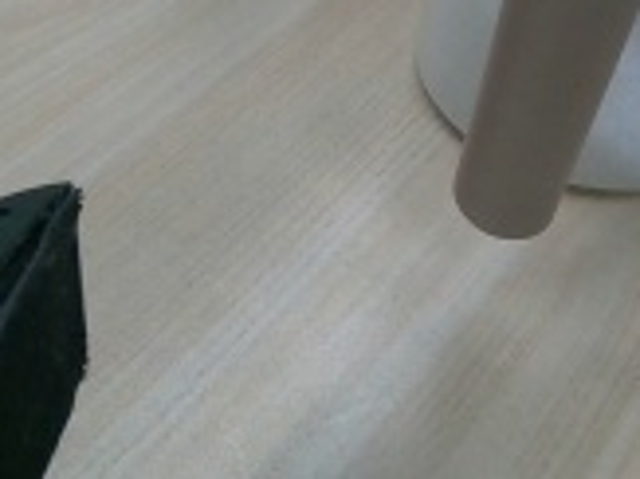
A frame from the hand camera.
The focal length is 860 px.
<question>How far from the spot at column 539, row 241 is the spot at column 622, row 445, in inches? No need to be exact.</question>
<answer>2 in.</answer>
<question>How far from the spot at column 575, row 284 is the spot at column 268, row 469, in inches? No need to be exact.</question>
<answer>3 in.</answer>
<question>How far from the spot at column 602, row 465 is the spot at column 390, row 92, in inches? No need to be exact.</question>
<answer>4 in.</answer>
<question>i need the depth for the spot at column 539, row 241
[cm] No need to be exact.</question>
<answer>18 cm.</answer>
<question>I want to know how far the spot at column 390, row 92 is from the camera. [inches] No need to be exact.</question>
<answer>8 in.</answer>
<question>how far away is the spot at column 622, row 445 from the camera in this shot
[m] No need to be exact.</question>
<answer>0.15 m.</answer>
